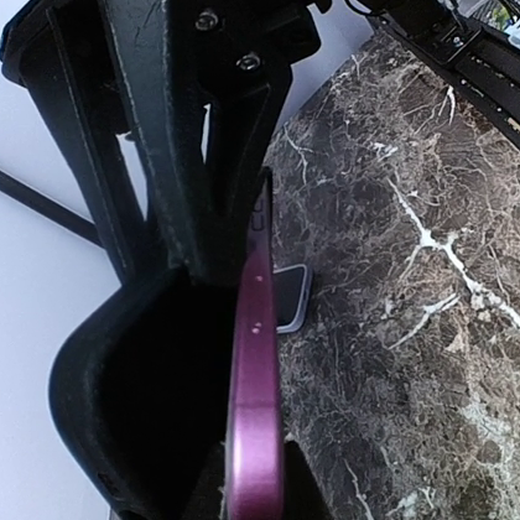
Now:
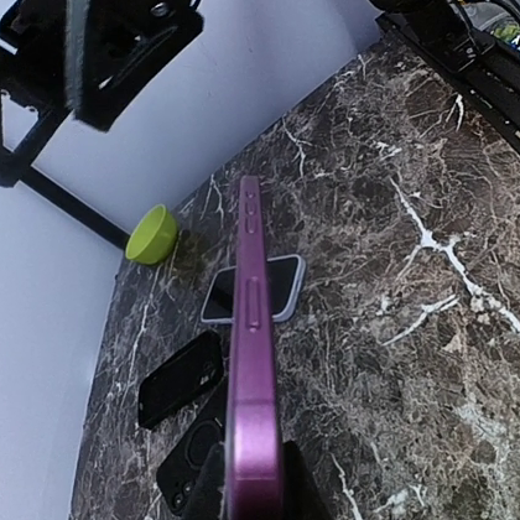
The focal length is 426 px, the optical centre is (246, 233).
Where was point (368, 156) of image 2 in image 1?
[366, 158]
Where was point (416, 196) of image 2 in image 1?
[414, 195]
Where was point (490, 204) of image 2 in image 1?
[486, 197]
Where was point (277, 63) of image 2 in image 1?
hidden
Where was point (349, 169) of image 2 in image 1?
[349, 172]
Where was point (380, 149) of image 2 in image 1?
[377, 150]
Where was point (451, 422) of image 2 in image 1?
[456, 423]
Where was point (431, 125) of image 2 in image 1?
[424, 121]
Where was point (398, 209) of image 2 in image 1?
[397, 210]
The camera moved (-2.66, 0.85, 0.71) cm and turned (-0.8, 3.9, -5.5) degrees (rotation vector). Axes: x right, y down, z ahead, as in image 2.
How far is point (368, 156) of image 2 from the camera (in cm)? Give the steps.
Same point in image 1: (366, 158)
Lens distortion: too large to triangulate
Depth ≈ 47.3 cm
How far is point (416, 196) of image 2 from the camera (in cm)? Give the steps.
Same point in image 1: (414, 195)
Lens distortion: too large to triangulate
Depth ≈ 38.5 cm
